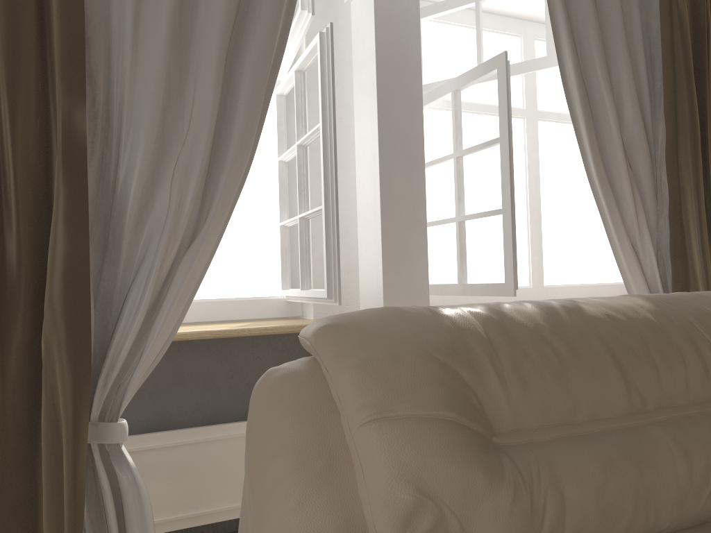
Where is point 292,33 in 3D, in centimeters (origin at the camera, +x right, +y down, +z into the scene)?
(-22, -82, 217)

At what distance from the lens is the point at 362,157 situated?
2413mm

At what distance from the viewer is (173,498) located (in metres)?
2.18

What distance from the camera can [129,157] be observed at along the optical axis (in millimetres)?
1589

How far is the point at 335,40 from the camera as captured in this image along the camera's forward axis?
8.63ft

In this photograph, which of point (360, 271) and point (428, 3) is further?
point (428, 3)

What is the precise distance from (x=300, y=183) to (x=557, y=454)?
1472 mm

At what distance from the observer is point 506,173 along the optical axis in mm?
2292

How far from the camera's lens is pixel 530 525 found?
0.98 metres

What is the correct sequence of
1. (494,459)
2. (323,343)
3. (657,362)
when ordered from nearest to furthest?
(494,459), (323,343), (657,362)

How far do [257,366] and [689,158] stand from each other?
6.02ft

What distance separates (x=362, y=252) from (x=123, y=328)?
1.09m

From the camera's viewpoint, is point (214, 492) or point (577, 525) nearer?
point (577, 525)

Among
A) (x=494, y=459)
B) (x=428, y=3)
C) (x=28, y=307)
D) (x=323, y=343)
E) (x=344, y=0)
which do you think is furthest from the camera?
(x=428, y=3)

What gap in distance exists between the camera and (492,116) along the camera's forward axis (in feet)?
10.3

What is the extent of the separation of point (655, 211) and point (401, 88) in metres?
1.10

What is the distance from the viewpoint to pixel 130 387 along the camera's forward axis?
5.11 feet

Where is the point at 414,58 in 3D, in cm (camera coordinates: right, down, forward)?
(23, -80, 237)

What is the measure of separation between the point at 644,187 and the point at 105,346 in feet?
6.59

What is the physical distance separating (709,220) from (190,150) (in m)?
1.95

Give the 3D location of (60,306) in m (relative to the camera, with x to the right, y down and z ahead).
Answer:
(-0.69, 0.09, 1.44)

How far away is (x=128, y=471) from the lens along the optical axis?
1549mm

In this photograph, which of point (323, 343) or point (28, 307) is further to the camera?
point (28, 307)
